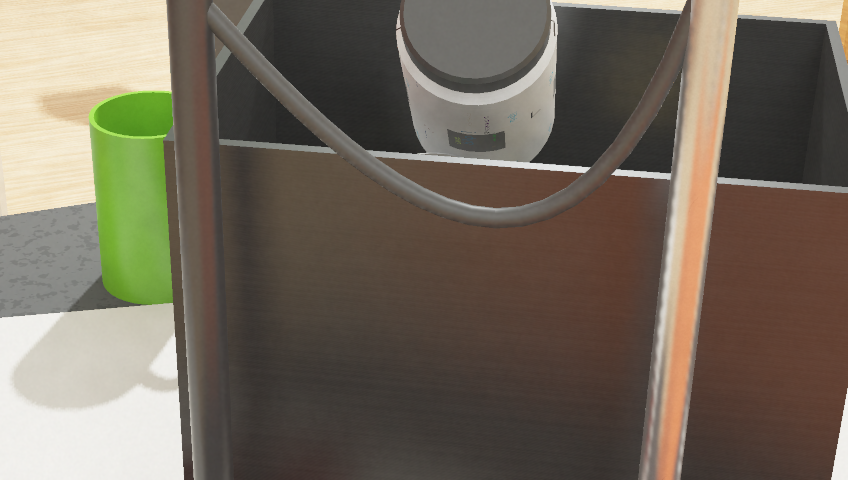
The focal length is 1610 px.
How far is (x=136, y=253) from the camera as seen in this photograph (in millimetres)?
973

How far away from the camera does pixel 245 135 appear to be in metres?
0.816

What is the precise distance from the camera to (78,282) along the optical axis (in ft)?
3.319

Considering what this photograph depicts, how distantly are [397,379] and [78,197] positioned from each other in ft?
7.448

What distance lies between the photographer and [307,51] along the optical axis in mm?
867

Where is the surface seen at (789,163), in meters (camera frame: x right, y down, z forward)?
(0.196, -0.041, 0.862)

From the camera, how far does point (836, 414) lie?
27.75 inches

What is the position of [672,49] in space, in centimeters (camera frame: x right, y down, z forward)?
(9.0, -6.9, 58.4)

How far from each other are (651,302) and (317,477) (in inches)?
7.25

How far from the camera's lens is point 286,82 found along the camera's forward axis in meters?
0.620

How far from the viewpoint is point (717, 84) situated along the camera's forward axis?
0.583 metres

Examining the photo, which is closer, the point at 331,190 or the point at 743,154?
the point at 331,190

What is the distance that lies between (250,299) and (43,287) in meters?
0.331

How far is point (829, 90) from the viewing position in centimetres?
79.0

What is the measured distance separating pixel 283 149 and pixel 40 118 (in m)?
2.629

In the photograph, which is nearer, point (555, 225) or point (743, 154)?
point (555, 225)

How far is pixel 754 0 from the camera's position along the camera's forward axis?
389.0cm

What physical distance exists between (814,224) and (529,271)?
0.396 feet

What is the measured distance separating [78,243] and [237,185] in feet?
1.298

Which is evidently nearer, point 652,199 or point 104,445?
point 652,199

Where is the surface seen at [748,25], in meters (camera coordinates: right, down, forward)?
(0.167, -0.111, 0.828)
